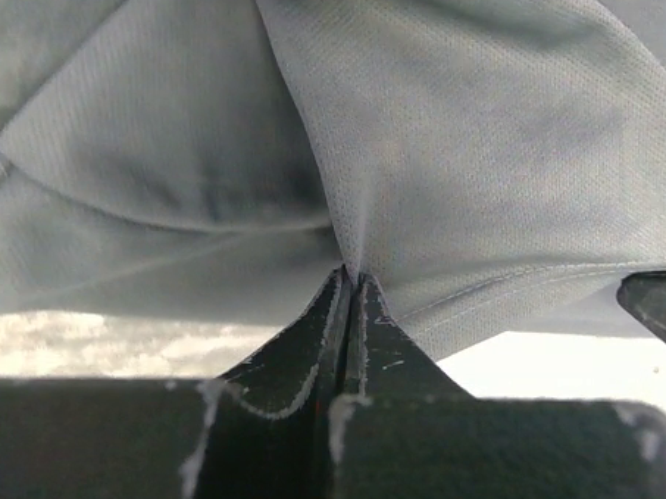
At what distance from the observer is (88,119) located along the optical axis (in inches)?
5.20

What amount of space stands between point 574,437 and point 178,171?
0.430ft

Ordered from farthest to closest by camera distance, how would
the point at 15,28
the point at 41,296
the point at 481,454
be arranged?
the point at 41,296 → the point at 15,28 → the point at 481,454

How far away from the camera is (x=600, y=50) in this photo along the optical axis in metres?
0.155

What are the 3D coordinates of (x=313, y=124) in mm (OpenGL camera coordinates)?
(-5, 33, -150)

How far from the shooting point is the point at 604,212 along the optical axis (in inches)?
6.82

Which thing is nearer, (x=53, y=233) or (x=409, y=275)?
(x=53, y=233)

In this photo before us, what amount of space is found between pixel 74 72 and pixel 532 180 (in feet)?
0.408

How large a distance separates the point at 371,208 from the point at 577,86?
0.231ft

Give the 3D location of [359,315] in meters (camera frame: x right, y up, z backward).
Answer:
(0.005, -0.013, -0.111)

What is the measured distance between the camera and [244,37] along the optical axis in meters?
0.144

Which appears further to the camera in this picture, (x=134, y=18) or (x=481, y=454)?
(x=134, y=18)

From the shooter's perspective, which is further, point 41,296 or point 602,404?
point 41,296

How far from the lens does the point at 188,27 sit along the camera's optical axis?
0.448 feet

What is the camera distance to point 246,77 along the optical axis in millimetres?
149

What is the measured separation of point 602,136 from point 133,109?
131mm

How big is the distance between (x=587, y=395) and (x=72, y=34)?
34.7 centimetres

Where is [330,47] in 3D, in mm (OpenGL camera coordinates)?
(-1, 51, -145)

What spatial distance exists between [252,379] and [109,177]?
0.256 ft

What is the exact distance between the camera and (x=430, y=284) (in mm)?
171

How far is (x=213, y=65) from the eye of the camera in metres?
0.143

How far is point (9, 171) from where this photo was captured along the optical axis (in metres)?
0.131

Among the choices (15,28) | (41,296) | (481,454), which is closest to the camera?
(481,454)
